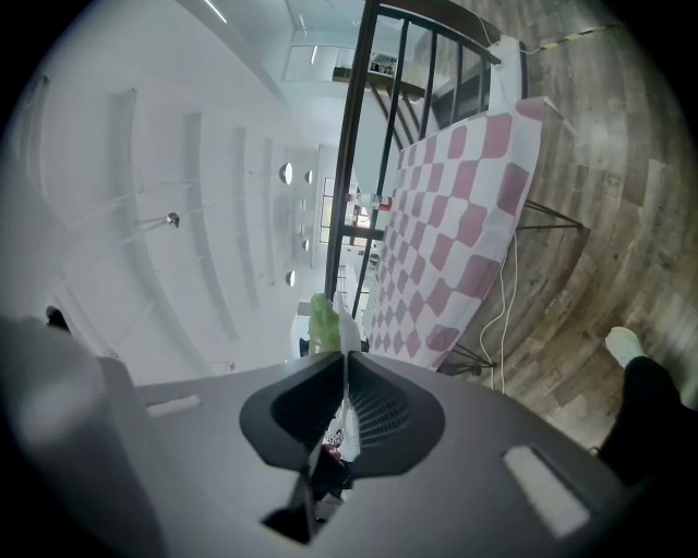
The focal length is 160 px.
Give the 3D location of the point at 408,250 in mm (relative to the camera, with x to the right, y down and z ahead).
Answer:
(214, -94, 586)

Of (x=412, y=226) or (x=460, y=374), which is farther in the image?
(x=460, y=374)

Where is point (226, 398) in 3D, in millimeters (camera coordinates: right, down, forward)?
(-51, 51, 49)

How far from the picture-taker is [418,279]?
0.495 metres

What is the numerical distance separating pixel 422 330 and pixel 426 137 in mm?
640

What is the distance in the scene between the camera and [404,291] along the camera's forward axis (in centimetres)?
59.3

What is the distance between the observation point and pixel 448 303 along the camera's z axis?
1.133 ft

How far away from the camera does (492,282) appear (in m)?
0.285

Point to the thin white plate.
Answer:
(349, 334)

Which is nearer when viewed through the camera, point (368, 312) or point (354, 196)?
point (354, 196)

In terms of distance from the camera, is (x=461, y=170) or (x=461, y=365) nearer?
(x=461, y=170)

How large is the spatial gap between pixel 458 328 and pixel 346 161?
86.1 centimetres

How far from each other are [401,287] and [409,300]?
8.2 centimetres

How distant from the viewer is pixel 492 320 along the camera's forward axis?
34.55 inches

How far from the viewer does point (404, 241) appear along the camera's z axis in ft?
2.054

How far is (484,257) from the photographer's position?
26.6 cm

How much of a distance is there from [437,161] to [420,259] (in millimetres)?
306

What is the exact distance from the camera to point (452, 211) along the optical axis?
1.143ft
